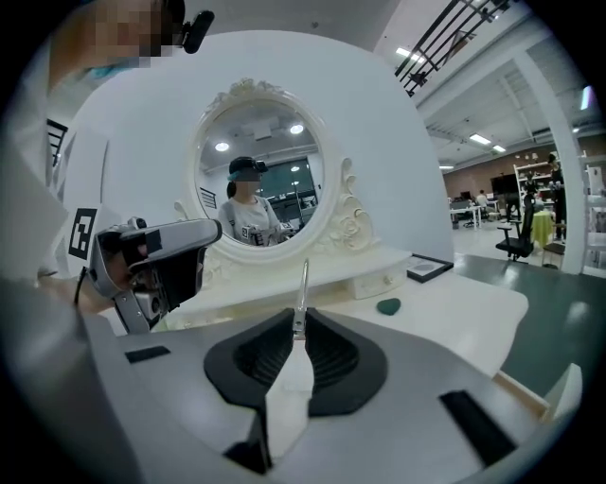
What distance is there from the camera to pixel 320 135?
0.421 metres

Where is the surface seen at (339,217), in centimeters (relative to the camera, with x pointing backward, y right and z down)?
(-43.8, 11.0, -7.1)

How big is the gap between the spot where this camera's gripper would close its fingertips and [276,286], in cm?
26.8

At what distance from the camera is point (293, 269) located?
0.445 meters

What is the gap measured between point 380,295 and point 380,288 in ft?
0.061

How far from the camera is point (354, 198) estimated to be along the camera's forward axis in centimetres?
43.5

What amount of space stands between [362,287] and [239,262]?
36.6 centimetres

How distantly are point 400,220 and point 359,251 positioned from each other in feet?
0.706

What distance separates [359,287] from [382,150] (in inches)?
19.79

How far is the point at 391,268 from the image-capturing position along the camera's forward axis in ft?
1.109

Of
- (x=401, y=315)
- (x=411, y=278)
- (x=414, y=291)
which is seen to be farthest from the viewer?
(x=411, y=278)

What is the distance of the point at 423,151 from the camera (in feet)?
1.638

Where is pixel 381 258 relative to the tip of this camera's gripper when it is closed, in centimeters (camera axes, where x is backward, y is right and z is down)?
(-26.4, 22.2, -0.2)

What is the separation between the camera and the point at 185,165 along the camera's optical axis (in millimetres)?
375

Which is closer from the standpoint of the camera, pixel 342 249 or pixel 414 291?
pixel 414 291

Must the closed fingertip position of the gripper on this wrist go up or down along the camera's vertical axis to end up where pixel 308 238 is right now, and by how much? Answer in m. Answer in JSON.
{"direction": "up", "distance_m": 0.058}

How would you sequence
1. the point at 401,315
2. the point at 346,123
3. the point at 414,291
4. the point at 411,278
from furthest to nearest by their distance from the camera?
the point at 346,123
the point at 411,278
the point at 414,291
the point at 401,315

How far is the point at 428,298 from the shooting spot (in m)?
0.259

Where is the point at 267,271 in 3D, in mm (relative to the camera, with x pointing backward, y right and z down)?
(-439, -117, 100)

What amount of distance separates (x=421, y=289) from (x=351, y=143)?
0.507m

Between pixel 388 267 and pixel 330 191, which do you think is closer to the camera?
pixel 388 267

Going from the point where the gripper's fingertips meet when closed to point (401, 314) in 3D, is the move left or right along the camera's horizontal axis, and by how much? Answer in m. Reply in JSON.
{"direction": "right", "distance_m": 0.213}

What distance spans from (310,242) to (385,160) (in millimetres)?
427

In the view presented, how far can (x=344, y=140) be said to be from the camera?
42.4 cm

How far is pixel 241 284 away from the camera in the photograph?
43.5 centimetres

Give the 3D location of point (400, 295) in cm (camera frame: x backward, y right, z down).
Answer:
(-31.5, 24.6, 14.2)

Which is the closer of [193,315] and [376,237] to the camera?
[193,315]
